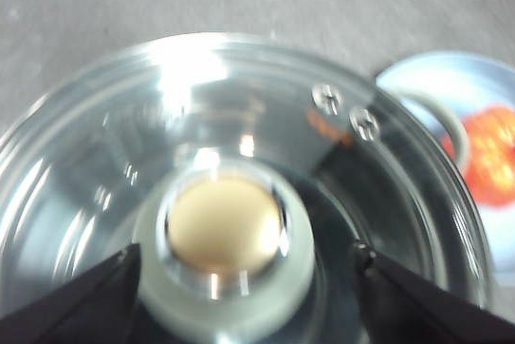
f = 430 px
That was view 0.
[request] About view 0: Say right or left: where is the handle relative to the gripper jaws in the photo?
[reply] right
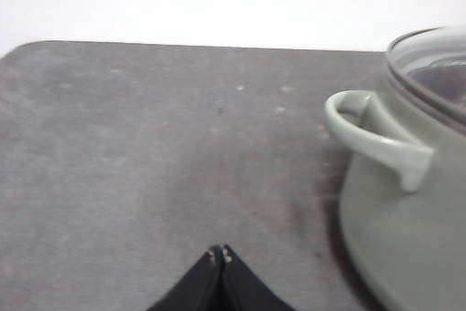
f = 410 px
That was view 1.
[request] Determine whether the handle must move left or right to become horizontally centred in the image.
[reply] left
